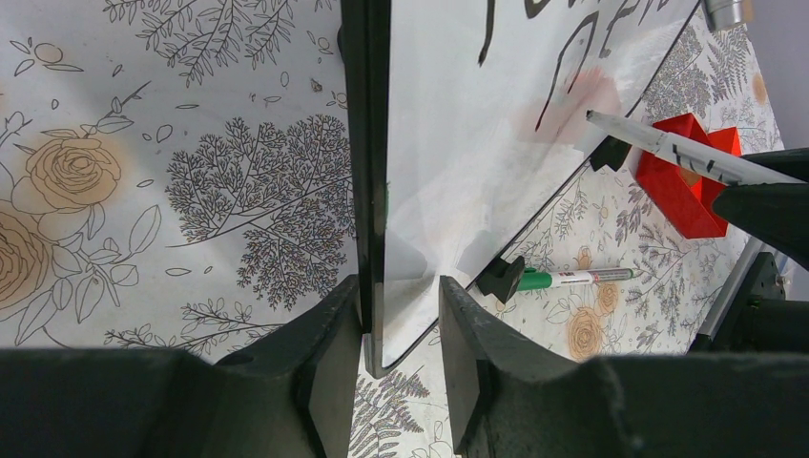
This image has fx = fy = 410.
L/R offset from the gripper to the marker at pixel x=723, y=167 = right by 11.6 cm
claw tip to the red block at pixel x=683, y=193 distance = 30.6 cm
fingertip approach offset of the marker at pixel x=723, y=167 = 3.0 cm
